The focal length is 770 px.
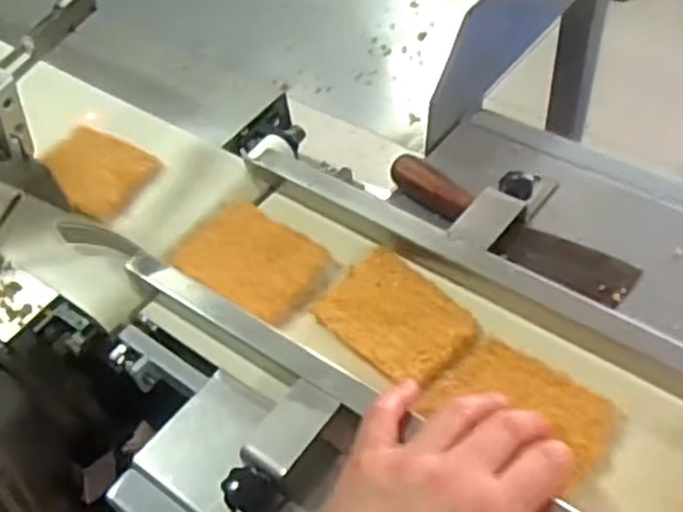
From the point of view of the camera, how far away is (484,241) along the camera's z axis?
48.8 centimetres

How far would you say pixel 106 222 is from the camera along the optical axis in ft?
1.826

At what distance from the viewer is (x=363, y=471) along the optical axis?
1.186 feet

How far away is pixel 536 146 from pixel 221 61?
0.945 feet

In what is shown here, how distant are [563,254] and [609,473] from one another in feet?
0.484

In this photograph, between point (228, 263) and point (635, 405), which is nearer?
point (635, 405)

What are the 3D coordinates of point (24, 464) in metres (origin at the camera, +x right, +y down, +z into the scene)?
(-0.276, 0.182, 0.675)

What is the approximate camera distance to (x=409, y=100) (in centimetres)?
62.9

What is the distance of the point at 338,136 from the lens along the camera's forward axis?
61.9cm

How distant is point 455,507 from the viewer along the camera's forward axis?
33.4cm

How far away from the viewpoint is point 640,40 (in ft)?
6.775

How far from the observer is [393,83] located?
648mm

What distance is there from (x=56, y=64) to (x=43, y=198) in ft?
0.455

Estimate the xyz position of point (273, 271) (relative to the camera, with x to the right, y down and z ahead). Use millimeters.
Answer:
(-44, 10, 502)

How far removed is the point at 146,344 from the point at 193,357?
0.113ft

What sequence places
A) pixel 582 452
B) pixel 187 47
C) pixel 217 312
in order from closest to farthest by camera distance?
pixel 582 452, pixel 217 312, pixel 187 47

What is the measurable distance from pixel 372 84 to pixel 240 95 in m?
0.111

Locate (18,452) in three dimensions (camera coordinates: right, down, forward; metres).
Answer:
(-0.278, 0.169, 0.669)

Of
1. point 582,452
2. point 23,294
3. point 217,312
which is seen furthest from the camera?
point 23,294

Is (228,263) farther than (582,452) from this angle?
Yes

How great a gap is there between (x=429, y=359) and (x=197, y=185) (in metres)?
0.235

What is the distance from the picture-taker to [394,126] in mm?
618

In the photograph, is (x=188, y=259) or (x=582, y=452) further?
(x=188, y=259)
